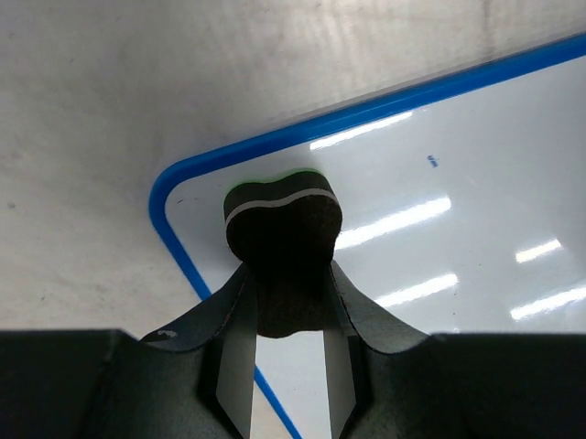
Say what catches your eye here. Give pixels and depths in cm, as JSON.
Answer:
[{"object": "small dark eraser", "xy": [282, 224], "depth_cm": 12.5}]

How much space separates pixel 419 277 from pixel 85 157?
15.1cm

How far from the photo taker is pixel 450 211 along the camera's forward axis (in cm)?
15.3

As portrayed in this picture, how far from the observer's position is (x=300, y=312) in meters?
0.147

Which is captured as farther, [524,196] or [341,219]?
[524,196]

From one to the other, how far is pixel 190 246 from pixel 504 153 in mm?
129

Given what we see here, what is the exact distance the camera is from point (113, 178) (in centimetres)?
12.4

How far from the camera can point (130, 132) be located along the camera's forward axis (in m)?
0.115

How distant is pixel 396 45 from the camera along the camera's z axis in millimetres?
110

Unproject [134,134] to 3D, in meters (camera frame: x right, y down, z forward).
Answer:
(-0.052, -0.029, 0.115)

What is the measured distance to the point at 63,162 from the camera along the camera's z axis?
0.386 feet

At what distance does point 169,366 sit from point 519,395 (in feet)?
0.124

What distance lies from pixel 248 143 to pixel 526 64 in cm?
9.7

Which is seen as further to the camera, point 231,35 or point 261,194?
point 261,194

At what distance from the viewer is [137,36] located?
9.9cm

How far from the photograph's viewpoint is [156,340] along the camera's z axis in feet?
0.224

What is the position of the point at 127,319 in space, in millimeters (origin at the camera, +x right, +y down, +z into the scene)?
(-79, 44, 167)
